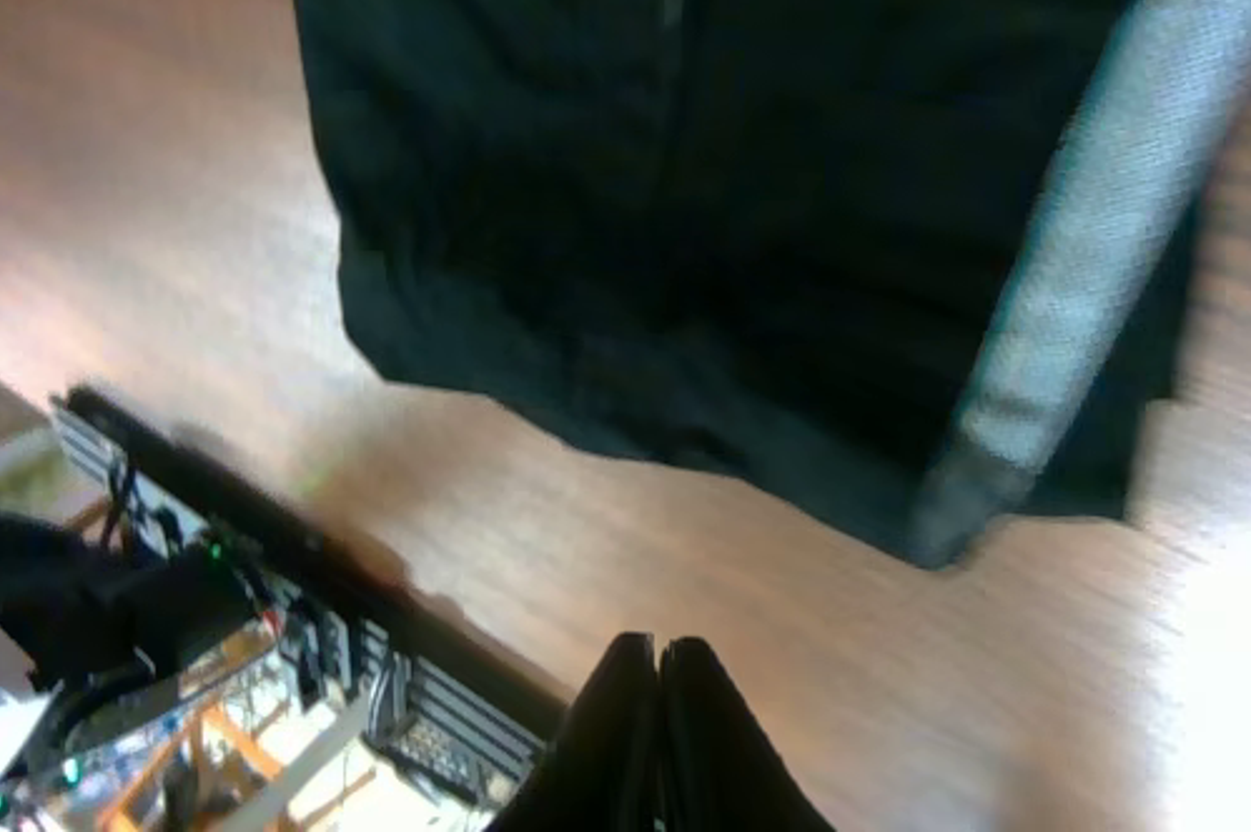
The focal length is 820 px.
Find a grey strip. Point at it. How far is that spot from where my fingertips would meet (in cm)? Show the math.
Where the fingertips would meet: at (655, 677), depth ≈ 9.5 cm
Grey strip: at (1094, 229), depth ≈ 20.5 cm
Ahead = object depth - fingertip depth = 20.5 - 9.5 = 11.0 cm
Right of the fingertips ≈ 11.1 cm
Down from the fingertips ≈ -7.3 cm
Distance = √(ahead² + right² + down²) = √(11.0² + 11.1² + (-7.3)²) = 17.2 cm
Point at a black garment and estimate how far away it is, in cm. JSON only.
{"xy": [715, 181], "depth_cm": 25.6}
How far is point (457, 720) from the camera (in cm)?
45.6
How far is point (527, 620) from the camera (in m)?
0.41
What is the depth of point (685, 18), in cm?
23.9
